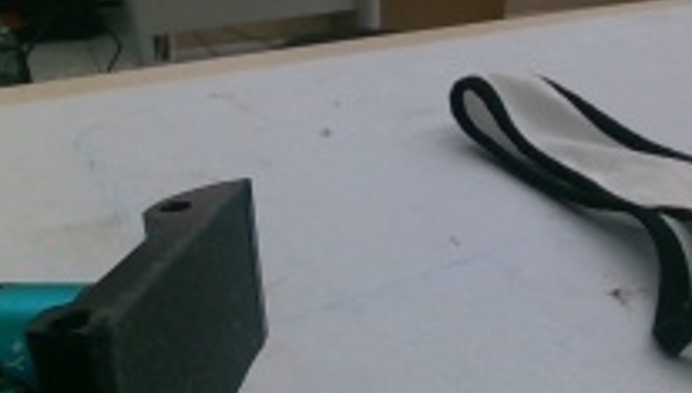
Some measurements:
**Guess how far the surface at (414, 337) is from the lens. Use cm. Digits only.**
20.1

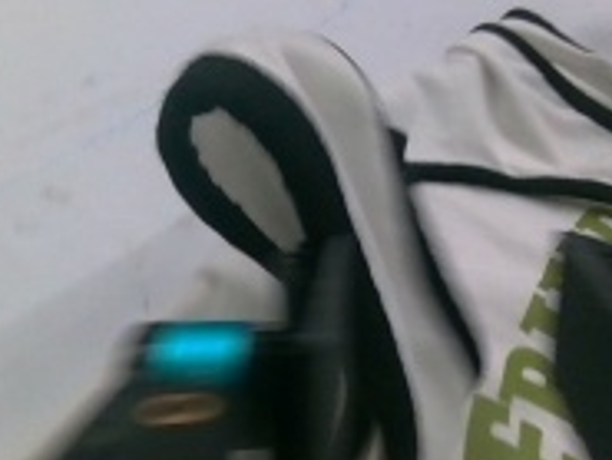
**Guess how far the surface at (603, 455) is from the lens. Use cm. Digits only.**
8.5

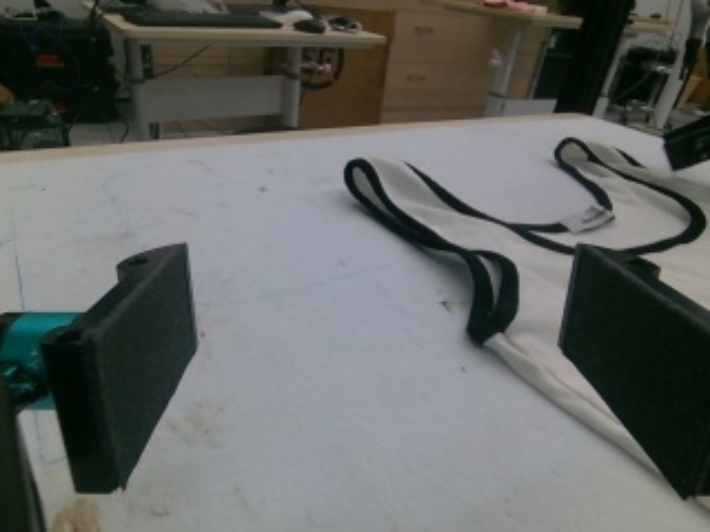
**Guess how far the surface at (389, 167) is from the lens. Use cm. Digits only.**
32.6

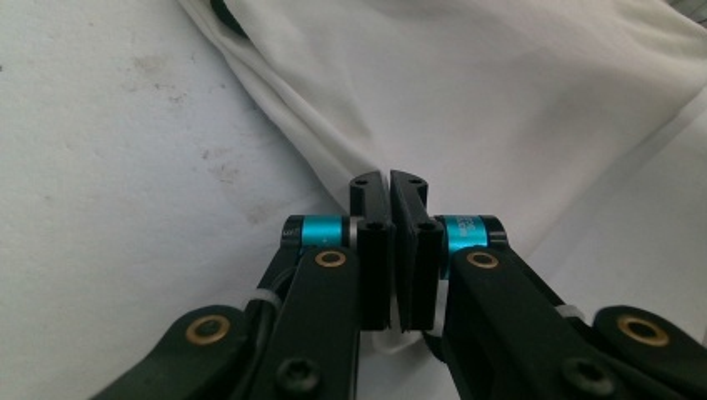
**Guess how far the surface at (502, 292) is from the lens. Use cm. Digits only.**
6.4

